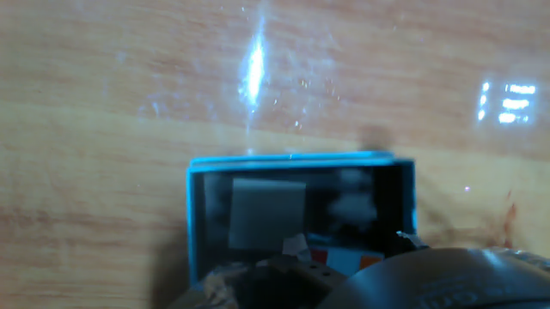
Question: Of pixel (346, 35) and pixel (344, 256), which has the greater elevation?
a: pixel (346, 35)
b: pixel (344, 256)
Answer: b

